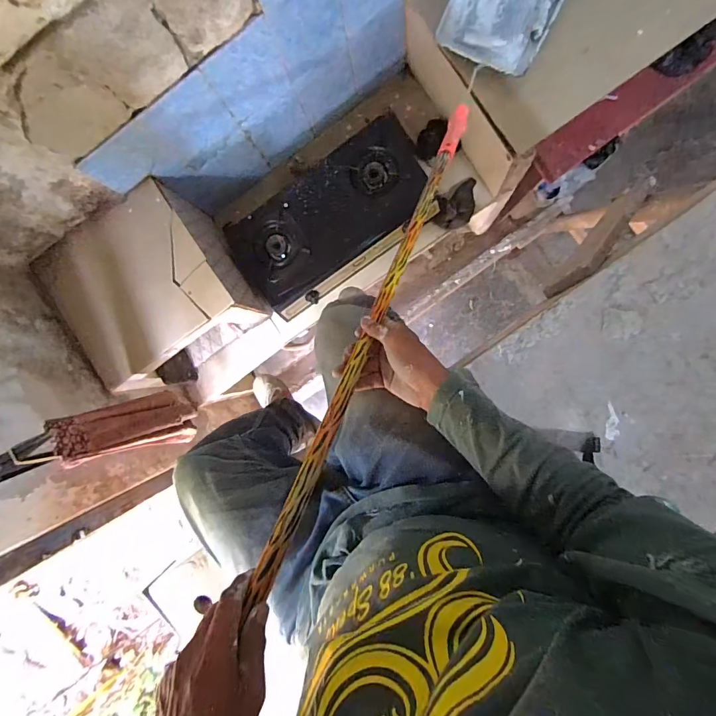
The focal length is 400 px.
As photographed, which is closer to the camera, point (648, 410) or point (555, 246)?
point (648, 410)

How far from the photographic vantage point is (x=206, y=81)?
3.341 feet

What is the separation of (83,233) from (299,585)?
1.232 m

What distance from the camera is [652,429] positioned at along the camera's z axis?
57.8cm

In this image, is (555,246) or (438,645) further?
(555,246)

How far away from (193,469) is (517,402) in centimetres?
50.5

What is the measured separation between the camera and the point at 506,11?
106.2 centimetres

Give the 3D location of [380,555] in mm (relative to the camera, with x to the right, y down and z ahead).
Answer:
(24, 204, 409)

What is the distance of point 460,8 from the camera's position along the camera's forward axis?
1.075 meters

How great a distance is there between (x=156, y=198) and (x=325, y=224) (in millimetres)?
520

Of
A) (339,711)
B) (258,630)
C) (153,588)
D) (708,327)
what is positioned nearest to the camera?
(339,711)

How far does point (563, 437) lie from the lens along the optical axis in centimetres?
59.0

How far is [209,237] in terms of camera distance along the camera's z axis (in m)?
1.391

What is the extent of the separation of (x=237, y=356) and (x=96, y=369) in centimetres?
51.5

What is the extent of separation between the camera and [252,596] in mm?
357

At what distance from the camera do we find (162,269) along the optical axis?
115.9 cm

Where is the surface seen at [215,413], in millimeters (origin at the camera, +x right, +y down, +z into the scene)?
(-592, 230, 1651)

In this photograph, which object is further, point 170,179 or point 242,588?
point 170,179

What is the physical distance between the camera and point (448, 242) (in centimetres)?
192.6

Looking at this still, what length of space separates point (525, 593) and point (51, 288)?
4.810 feet

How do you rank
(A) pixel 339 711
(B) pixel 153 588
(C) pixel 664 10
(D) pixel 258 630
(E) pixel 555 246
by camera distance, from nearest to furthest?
(A) pixel 339 711, (D) pixel 258 630, (B) pixel 153 588, (C) pixel 664 10, (E) pixel 555 246

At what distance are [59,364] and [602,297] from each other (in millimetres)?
1284

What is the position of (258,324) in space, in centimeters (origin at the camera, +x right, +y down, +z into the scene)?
(-37.7, -12.7, 150.8)
